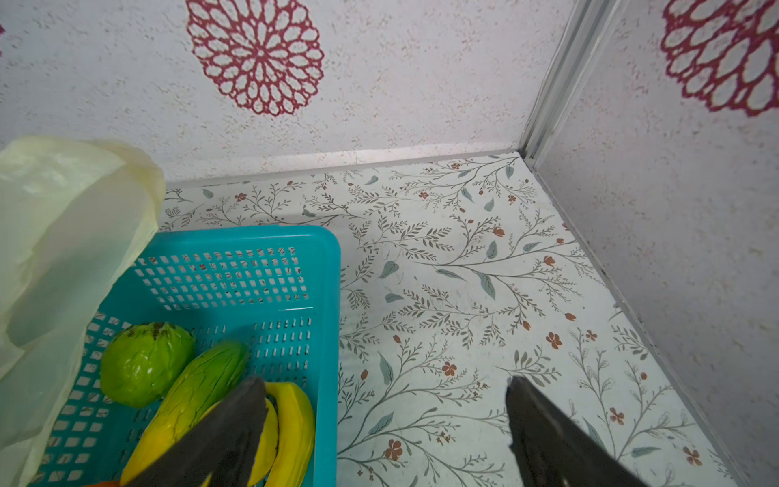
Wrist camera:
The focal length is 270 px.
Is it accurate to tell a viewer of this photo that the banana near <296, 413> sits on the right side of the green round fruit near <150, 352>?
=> yes
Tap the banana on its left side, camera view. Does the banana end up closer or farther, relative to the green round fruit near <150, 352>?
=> farther
